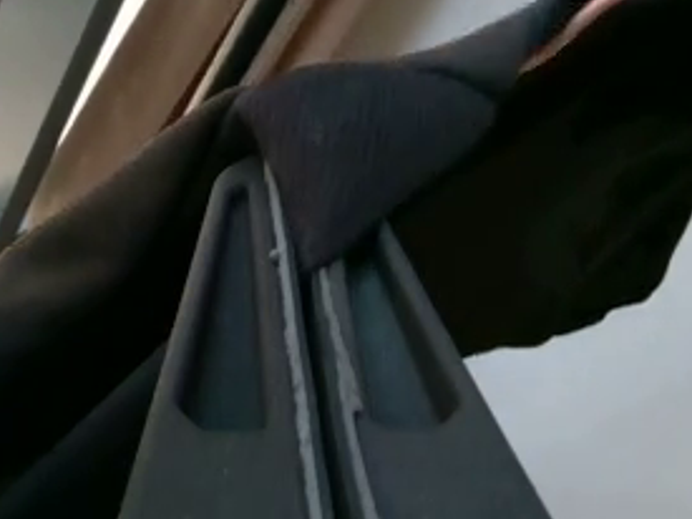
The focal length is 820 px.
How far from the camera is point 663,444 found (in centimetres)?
139.0

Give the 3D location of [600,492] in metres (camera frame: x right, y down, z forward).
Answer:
(0.423, 0.394, 1.466)

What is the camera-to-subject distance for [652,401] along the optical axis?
1369mm

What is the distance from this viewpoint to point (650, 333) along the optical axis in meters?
1.33

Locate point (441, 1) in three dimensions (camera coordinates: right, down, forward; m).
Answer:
(0.145, -0.402, 1.277)

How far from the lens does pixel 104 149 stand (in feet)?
4.08

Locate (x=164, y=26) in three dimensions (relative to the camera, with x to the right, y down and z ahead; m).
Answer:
(-0.260, -0.334, 1.125)

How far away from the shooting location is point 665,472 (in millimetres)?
1404

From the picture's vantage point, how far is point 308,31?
3.969ft

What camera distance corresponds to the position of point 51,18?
3.128 ft

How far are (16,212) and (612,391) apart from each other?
0.99m

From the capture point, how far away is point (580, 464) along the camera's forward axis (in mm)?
1464

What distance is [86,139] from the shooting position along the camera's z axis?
1254 millimetres
